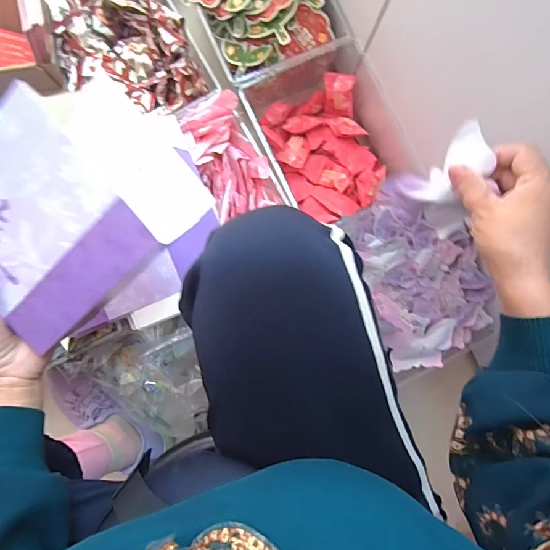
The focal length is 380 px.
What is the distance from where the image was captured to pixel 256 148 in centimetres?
56.5

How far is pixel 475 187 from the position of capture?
0.33 meters

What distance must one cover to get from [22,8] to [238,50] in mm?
290

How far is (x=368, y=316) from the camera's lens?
0.30 meters

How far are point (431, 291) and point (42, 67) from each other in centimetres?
62.2

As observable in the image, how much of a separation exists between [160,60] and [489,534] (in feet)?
2.22

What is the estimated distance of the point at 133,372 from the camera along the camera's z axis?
24.76 inches

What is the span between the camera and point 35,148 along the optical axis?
28.6 cm

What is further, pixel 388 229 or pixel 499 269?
pixel 388 229

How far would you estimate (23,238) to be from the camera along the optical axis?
1.034 ft

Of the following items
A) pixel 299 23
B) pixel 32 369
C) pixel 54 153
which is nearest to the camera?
pixel 54 153

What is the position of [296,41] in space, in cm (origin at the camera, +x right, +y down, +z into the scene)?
(3.4, -37.0, 60.7)

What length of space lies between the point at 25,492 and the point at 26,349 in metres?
0.12

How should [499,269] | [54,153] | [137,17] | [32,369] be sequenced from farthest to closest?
[137,17], [32,369], [499,269], [54,153]

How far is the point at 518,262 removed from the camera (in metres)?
0.31

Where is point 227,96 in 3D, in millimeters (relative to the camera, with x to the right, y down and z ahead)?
(-69, -256, 549)

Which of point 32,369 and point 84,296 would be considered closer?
point 84,296

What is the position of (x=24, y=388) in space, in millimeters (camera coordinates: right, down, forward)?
(-228, 103, 348)

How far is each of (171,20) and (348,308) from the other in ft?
1.62

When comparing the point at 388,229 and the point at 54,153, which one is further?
the point at 388,229

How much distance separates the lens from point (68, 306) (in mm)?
328

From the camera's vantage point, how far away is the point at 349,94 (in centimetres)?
64.2

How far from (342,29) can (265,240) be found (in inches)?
18.64
